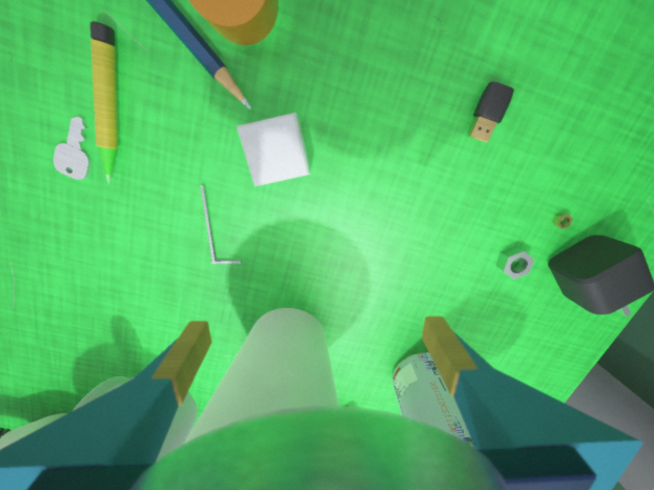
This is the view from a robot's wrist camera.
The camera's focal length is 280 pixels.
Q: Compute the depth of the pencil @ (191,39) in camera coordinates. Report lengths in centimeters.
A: approximately 14.6 cm
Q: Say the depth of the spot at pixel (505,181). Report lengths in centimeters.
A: approximately 18.4 cm
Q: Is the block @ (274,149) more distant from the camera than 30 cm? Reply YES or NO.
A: NO
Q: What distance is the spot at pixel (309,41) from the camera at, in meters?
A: approximately 0.155 m
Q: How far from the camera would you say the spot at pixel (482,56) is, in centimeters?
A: approximately 15.8 cm
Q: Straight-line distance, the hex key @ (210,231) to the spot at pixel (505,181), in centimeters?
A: approximately 20.4 cm
